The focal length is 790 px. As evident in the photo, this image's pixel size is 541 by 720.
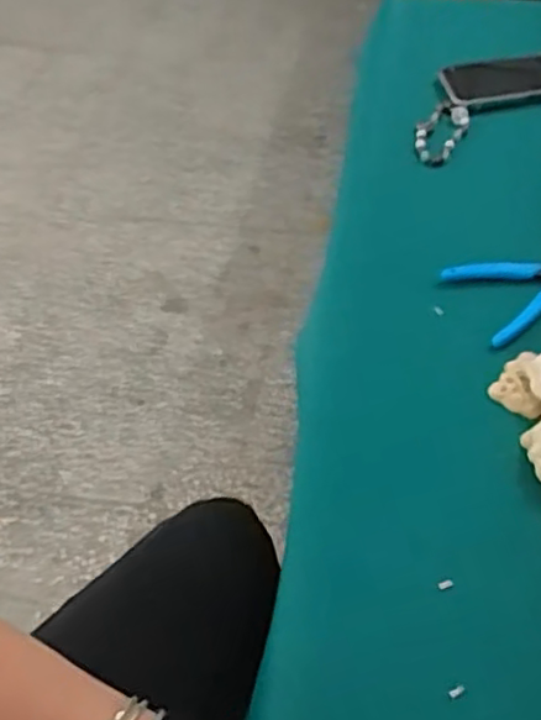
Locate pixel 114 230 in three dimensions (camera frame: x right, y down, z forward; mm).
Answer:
(-375, -312, 1912)

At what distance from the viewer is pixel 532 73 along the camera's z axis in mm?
879

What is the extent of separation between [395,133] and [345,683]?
0.563 metres

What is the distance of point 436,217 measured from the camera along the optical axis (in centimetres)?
73.1

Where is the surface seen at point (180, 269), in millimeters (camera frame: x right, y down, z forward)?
(-201, -203, 1778)

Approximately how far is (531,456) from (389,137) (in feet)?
1.353

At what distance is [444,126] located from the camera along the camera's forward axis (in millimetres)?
831

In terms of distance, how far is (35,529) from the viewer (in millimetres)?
1386

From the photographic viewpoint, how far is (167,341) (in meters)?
1.639

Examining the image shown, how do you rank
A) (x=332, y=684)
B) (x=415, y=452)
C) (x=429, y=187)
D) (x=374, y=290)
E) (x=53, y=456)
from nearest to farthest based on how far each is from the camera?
(x=332, y=684), (x=415, y=452), (x=374, y=290), (x=429, y=187), (x=53, y=456)

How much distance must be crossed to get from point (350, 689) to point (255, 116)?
75.33 inches

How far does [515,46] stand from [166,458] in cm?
93.0

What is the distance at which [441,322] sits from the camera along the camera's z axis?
0.654 metres

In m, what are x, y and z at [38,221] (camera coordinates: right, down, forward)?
(-0.557, -0.333, 1.919)

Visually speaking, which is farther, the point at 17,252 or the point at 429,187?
the point at 17,252

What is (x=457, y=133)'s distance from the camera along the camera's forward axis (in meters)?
0.827

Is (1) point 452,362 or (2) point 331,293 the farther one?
(2) point 331,293

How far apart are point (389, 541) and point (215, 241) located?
138.4 centimetres

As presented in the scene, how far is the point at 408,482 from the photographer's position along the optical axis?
1.883ft

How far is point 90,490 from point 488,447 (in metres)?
1.006

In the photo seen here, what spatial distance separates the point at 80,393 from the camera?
1.575 m

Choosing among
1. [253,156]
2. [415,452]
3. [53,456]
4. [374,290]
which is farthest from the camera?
[253,156]

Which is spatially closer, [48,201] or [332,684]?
[332,684]
